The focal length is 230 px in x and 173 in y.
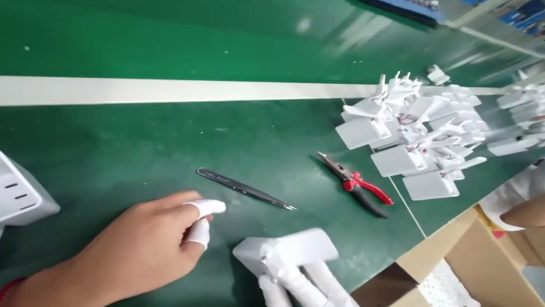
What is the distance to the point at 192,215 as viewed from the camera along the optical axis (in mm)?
162

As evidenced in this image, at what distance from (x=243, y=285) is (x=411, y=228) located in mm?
311

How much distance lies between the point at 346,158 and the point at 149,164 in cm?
30.3

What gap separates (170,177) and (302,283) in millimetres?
171

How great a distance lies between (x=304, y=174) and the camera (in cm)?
32.9

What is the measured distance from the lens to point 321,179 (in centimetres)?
34.0

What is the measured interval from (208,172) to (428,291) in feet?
3.125

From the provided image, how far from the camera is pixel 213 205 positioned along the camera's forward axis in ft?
0.634

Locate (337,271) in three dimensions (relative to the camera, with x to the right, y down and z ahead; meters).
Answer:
(0.082, 0.200, 0.292)

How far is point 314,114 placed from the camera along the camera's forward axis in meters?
0.407

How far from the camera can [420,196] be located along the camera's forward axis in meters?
0.449

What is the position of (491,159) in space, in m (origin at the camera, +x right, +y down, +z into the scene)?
(0.627, 0.032, 0.797)

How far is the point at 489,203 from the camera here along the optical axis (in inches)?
35.60

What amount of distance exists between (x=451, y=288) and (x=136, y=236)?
3.764 feet

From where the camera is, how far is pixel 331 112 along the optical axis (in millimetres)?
440

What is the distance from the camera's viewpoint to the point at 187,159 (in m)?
0.243

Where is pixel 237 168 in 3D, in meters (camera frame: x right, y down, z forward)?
(-0.042, 0.023, 0.272)
